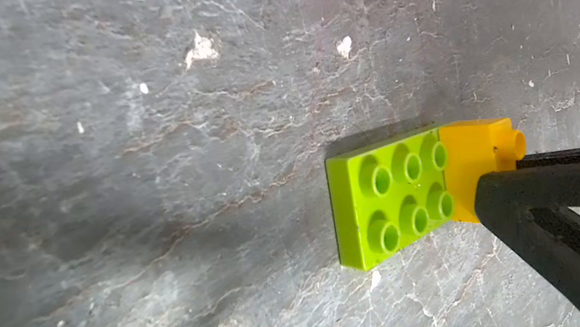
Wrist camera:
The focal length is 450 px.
> With y pointing up, when moving the mouse from the lime green brick near <393, 201> to the yellow brick near <483, 143>, is the vertical offset positive or negative?
Positive.
> Slicing the image top to bottom at a point between the yellow brick near <483, 143> and the lime green brick near <393, 201>, would the yellow brick near <483, 143> be in the left or right half?
Right.
> If the lime green brick near <393, 201> and the yellow brick near <483, 143> got mixed up and traded places, where would the lime green brick near <393, 201> sit relative to the yellow brick near <483, 143> afterward, right or left?
Right.
